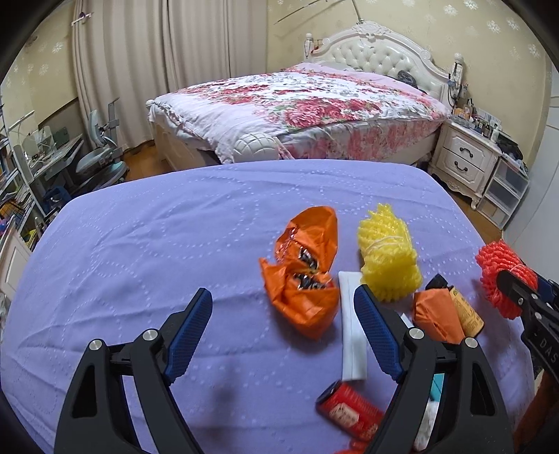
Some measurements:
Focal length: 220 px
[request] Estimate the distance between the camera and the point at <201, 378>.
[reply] 4.7 inches.
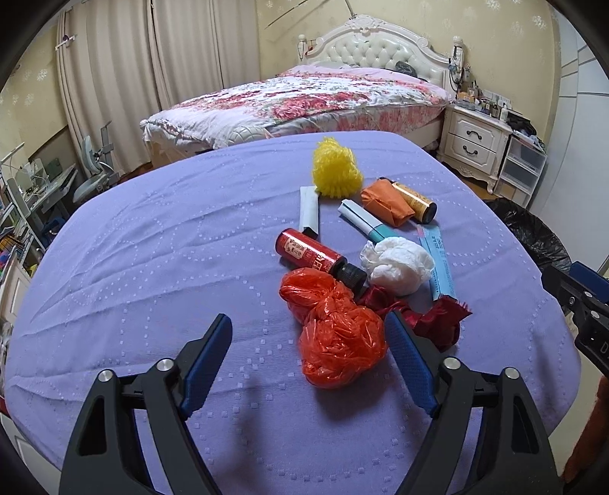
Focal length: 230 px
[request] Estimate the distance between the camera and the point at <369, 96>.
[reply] 30.6 inches.
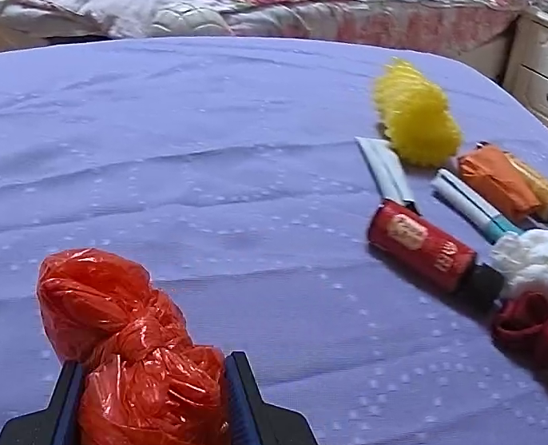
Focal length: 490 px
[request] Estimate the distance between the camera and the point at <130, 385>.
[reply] 3.7 inches.
